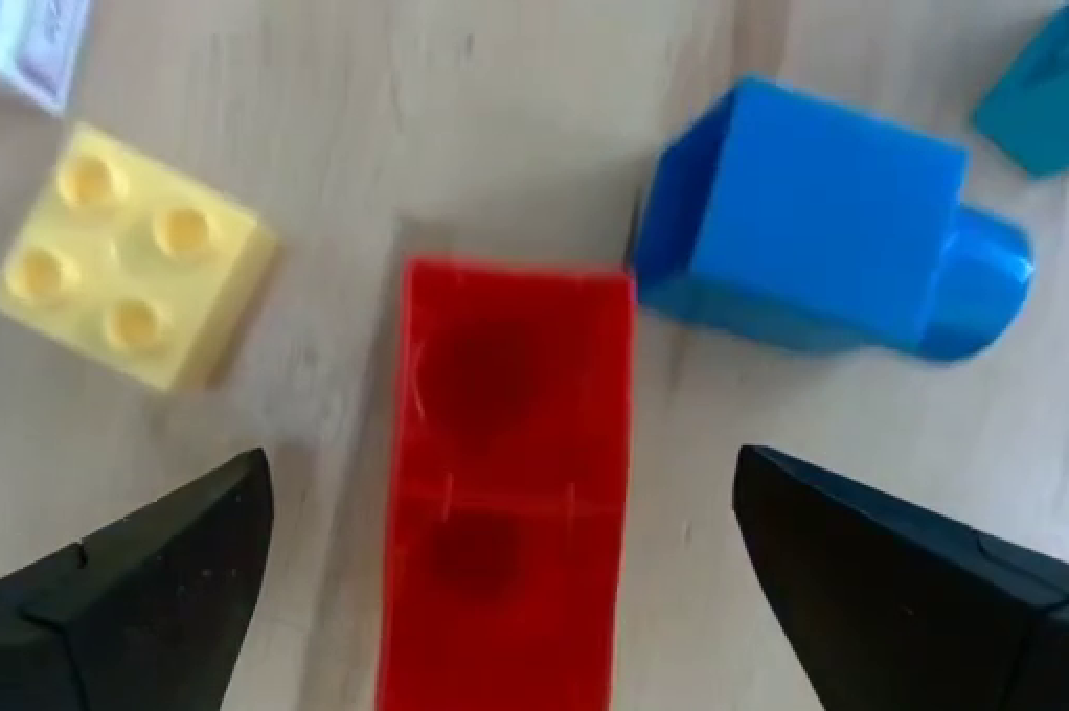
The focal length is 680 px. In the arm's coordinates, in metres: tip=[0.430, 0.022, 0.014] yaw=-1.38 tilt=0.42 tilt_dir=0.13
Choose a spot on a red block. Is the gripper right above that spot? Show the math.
Red block: pixel (505, 492)
Going straight down, the gripper lands at: (521, 489)
Offset right in the image ≈ -0.005 m
Offset up in the image ≈ 0.002 m
Image right, in the arm's axes = (cos(yaw), sin(yaw)) = (cos(-1.38), sin(-1.38)) = (0.190, -0.982)
Image up, in the arm's axes = (-sin(yaw), cos(yaw)) = (0.982, 0.190)
Move = offset right · image right + offset up · image up = -0.005 · (0.190, -0.982) + 0.002 · (0.982, 0.190) = (0.001, 0.005) m
New position = tip + move = (0.430, 0.022) + (0.001, 0.005) = (0.431, 0.027) m
Length of the move = √(0.001² + 0.005²) = 0.005 m
Lined up (within 0.02 m)? 0.005 < 0.02, so yes
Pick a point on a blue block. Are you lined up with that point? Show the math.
Blue block: pixel (829, 218)
Going straight down, the gripper lands at: (521, 489)
Offset right in the image ≈ 0.044 m
Offset up in the image ≈ 0.041 m
Image right, in the arm's axes = (cos(yaw), sin(yaw)) = (cos(-1.38), sin(-1.38)) = (0.190, -0.982)
Image up, in the arm's axes = (-sin(yaw), cos(yaw)) = (0.982, 0.190)
Move = offset right · image right + offset up · image up = 0.044 · (0.190, -0.982) + 0.041 · (0.982, 0.190) = (0.049, -0.035) m
New position = tip + move = (0.430, 0.022) + (0.049, -0.035) = (0.479, -0.013) m
Length of the move = √(0.049² + (-0.035)²) = 0.060 m
Lined up (within 0.02 m)? 0.060 ≥ 0.02, so no
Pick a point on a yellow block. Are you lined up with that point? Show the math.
Yellow block: pixel (134, 258)
Going straight down, the gripper lands at: (521, 489)
Offset right in the image ≈ -0.061 m
Offset up in the image ≈ 0.036 m
Image right, in the arm's axes = (cos(yaw), sin(yaw)) = (cos(-1.38), sin(-1.38)) = (0.190, -0.982)
Image up, in the arm's axes = (-sin(yaw), cos(yaw)) = (0.982, 0.190)
Move = offset right · image right + offset up · image up = -0.061 · (0.190, -0.982) + 0.036 · (0.982, 0.190) = (0.024, 0.067) m
New position = tip + move = (0.430, 0.022) + (0.024, 0.067) = (0.454, 0.089) m
Length of the move = √(0.024² + 0.067²) = 0.071 m
Lined up (within 0.02 m)? 0.071 ≥ 0.02, so no
